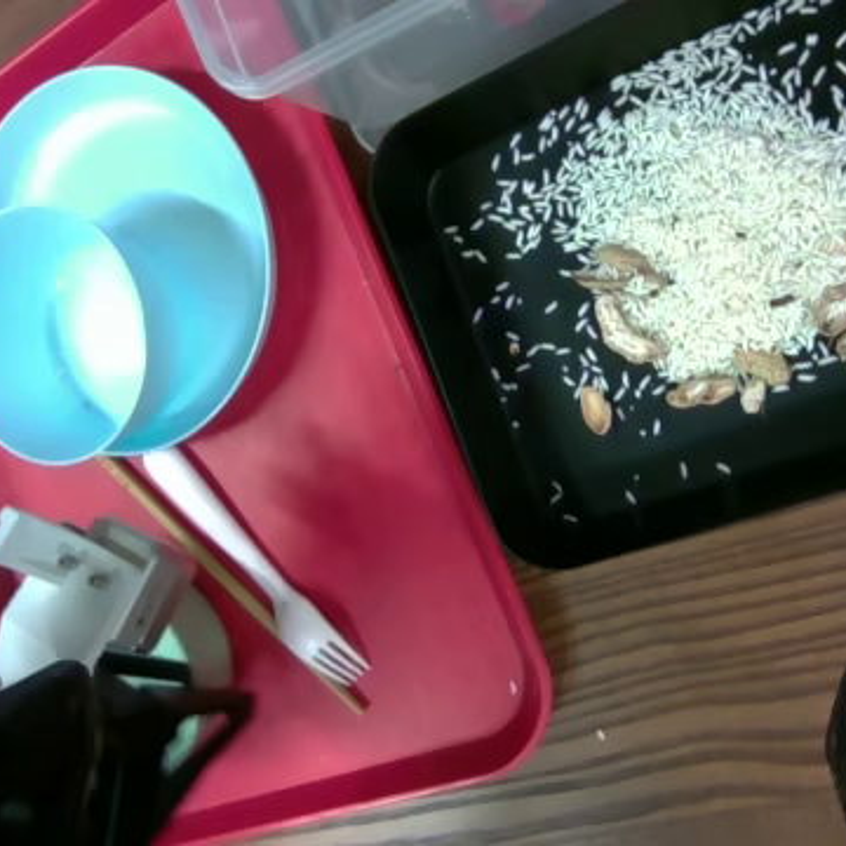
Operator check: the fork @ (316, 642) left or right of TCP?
Pretty sure it's left.
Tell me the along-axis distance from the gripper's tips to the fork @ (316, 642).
Around 8.6 in forward.
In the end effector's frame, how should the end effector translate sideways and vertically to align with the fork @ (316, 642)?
It's 2.8 in left and 7.0 in down in the gripper's frame.
